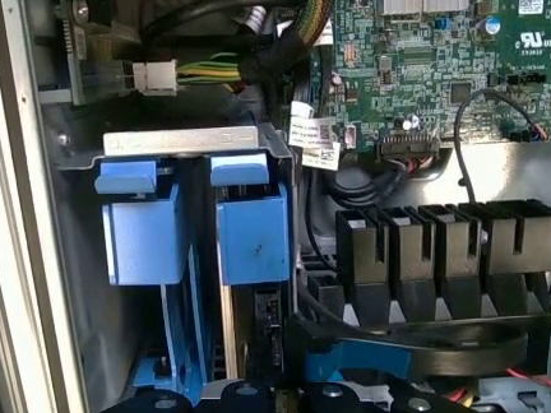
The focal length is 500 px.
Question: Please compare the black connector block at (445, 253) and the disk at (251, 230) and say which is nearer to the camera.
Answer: The disk

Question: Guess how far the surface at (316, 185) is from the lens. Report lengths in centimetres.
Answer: 29.4 centimetres

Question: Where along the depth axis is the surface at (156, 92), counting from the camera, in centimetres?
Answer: 20.9 centimetres

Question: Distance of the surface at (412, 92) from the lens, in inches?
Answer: 11.2 inches

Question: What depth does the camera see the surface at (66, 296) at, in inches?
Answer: 5.6 inches

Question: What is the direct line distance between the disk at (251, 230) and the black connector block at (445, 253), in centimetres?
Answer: 11.3 centimetres

